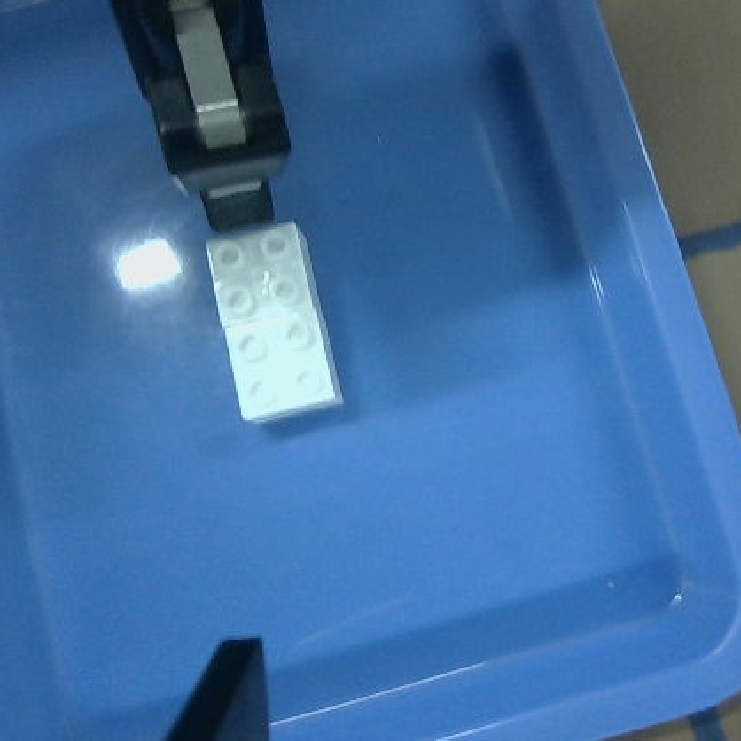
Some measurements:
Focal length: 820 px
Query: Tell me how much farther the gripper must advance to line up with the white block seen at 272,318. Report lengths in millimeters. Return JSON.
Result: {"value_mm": 125}
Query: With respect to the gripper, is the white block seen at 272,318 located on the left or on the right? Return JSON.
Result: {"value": "left"}
